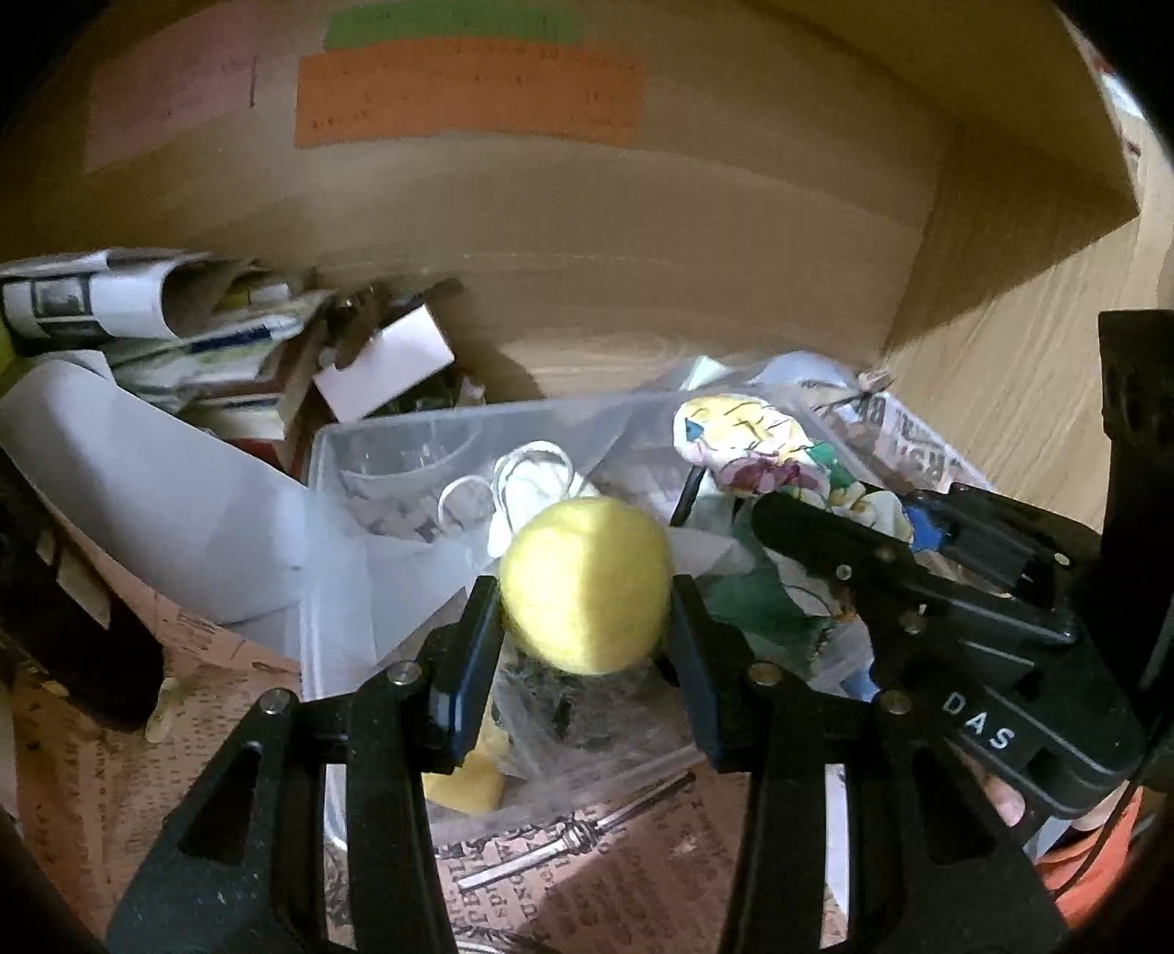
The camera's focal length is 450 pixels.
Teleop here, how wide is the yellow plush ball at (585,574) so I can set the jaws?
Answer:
Roughly 4.0 centimeters
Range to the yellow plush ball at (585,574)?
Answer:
Roughly 9.6 centimeters
